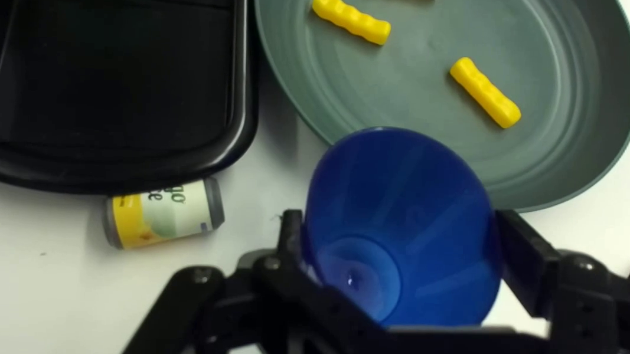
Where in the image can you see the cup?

(x=406, y=197)

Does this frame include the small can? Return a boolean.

True

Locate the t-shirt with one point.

I don't see any t-shirt in this image.

